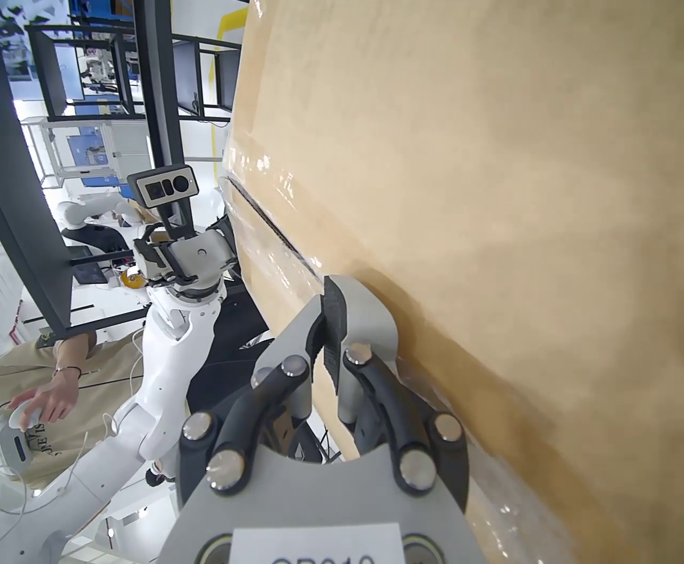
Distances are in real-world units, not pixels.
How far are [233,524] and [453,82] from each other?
0.396ft

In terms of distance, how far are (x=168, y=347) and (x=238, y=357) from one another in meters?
0.523

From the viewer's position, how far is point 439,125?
0.256 ft

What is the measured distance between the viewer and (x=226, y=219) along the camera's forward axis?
27.9 cm

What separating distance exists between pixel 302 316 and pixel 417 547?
2.98 inches

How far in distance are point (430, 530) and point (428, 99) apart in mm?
110

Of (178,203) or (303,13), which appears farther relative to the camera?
(178,203)

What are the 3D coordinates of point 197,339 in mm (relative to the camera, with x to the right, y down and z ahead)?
(-218, 97, 407)

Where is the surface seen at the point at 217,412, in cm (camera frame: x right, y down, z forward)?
(-3.3, 3.7, 7.1)

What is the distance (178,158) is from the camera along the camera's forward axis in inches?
19.75

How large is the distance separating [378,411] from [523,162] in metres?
0.076

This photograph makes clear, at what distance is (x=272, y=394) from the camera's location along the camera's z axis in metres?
0.072

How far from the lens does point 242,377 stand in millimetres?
855

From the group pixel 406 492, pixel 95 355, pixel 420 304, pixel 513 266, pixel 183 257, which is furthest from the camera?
pixel 95 355

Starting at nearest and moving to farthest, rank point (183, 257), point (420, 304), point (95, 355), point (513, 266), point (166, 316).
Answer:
1. point (513, 266)
2. point (420, 304)
3. point (183, 257)
4. point (166, 316)
5. point (95, 355)

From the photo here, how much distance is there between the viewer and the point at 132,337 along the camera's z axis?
31.72 inches

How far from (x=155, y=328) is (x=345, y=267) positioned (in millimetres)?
402

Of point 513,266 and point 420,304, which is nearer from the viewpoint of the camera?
point 513,266

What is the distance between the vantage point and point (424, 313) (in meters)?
0.102

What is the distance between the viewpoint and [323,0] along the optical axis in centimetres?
9.7

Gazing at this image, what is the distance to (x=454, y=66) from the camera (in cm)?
7.0

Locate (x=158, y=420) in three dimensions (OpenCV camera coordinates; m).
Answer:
(-0.305, 0.243, 0.434)

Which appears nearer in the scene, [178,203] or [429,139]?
[429,139]
